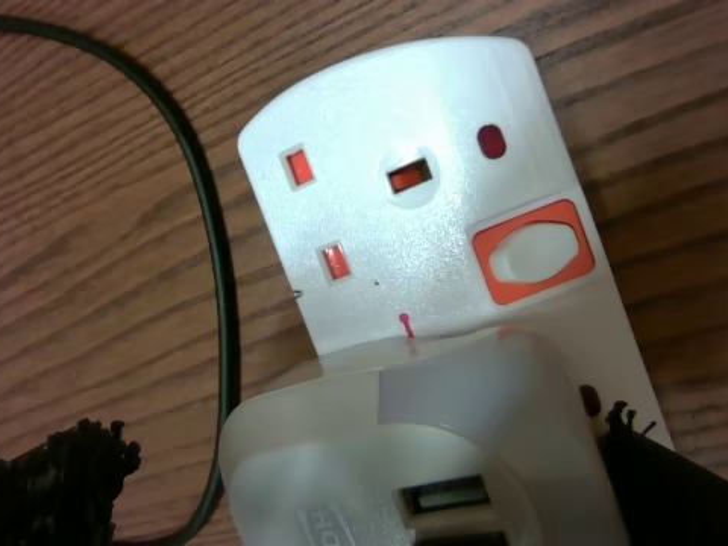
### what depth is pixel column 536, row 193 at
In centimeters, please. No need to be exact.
About 10 cm

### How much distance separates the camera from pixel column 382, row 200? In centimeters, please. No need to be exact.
About 10 cm

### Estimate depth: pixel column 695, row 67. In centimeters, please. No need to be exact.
About 10 cm

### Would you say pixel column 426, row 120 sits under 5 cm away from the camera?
No

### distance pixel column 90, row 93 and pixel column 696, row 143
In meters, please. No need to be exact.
About 0.17 m

